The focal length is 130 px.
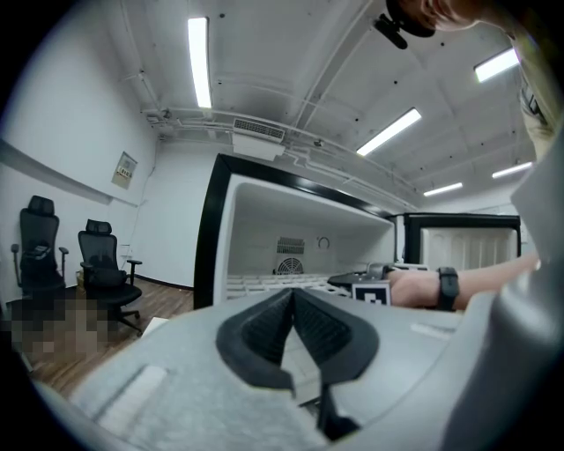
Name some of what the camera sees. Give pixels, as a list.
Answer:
- shelf (265, 284)

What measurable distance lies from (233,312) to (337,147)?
335.3cm

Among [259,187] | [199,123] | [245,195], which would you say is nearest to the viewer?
[259,187]

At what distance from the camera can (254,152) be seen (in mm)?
2434

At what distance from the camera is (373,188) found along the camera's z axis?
3200 millimetres

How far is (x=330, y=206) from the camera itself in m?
0.20

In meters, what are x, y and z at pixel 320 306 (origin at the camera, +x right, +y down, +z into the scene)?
(0.023, 0.053, 0.075)

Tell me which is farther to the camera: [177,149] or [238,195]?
[177,149]

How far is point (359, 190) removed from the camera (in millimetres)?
3449

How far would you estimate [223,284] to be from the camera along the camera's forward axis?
13.5 centimetres

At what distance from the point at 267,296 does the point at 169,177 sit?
10.703 ft

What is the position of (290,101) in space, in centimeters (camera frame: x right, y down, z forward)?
(9.0, -202.0, 172.1)

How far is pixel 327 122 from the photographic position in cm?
222.3

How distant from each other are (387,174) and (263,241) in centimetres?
464.8

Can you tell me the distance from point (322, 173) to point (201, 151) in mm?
2686

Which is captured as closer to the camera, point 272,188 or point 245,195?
point 272,188

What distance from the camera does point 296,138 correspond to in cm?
242.2

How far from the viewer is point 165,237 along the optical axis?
2.05 meters
